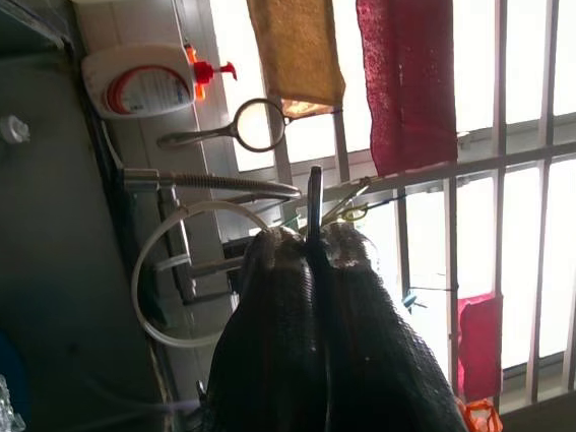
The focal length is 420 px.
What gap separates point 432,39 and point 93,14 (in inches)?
19.71

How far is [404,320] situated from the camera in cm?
6.4

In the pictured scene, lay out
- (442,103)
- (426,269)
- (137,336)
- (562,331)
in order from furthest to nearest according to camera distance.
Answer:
(562,331), (426,269), (442,103), (137,336)

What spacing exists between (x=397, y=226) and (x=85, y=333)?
53.4 centimetres

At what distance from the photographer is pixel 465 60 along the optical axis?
746 millimetres

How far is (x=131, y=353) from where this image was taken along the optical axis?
1.921ft

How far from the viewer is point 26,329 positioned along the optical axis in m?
0.54

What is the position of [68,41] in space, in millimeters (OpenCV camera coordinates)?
(-256, -204, 473)

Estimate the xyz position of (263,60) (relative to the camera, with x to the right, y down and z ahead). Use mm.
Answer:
(-36, -228, 603)

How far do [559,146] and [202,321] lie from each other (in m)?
0.73

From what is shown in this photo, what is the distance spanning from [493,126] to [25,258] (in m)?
0.79

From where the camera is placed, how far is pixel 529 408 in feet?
2.95

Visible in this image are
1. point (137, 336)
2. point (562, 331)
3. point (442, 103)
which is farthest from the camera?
point (562, 331)

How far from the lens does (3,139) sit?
0.44 m

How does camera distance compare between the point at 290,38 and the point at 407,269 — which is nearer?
the point at 290,38

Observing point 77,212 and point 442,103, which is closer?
point 77,212

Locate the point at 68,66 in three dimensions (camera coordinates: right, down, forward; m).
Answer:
(-0.260, -0.177, 0.480)

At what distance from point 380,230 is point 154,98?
44.0 centimetres

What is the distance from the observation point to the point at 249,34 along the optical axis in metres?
0.63

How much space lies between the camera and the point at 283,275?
2.79 inches

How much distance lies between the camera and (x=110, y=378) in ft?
1.93

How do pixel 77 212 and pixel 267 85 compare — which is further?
pixel 267 85

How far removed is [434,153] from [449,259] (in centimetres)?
21.3
